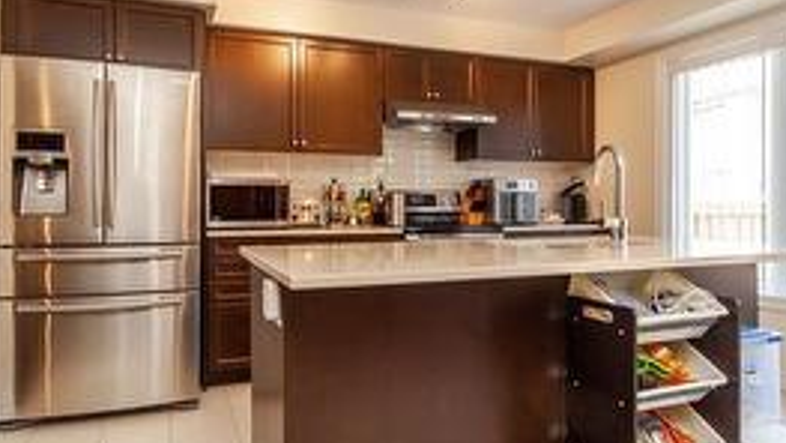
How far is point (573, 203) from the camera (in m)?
5.047
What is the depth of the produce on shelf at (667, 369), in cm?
183.2
